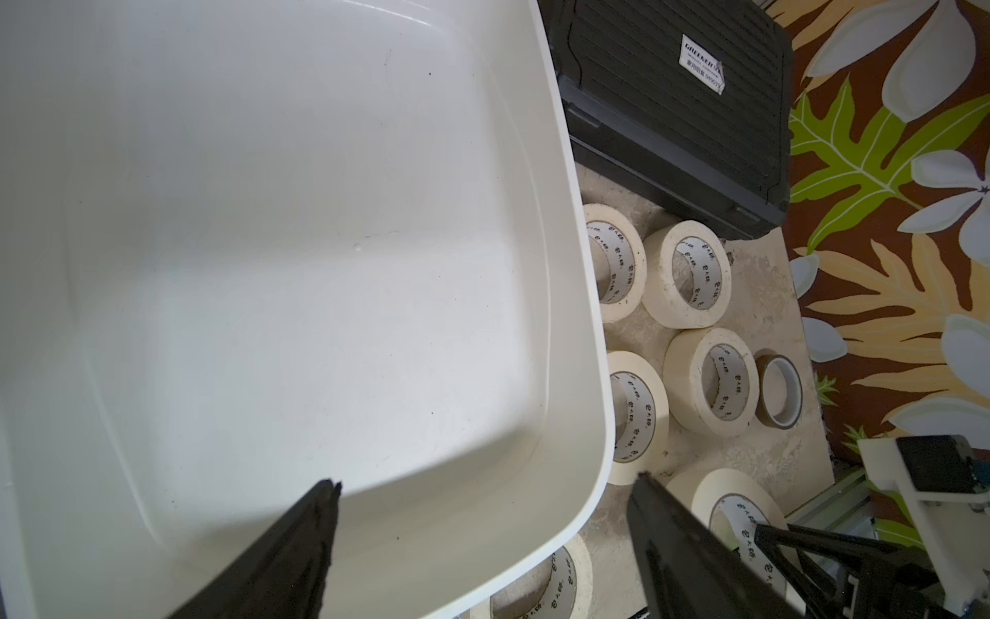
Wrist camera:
> Given the gripper's current pointing direction, how far ahead of the fingertips is the black case @ (696, 147)?
[a] 33.2 cm
[b] 19.3 cm
a
> Given the gripper's current pointing direction, how far ahead of the fingertips is the tape roll @ (689, 239)?
[a] 49.7 cm
[b] 34.0 cm
[c] 23.2 cm
b
> What direction, left or right, puts the gripper in line with the tape roll @ (689, 239)?
[a] right
[b] left
a
> Should you shift left or right to be lined up with the black case @ (696, 147)?
[a] left
[b] right
b
> Up or down in my own frame, to aim at the black case @ (696, 147)?
[a] up
[b] down
a
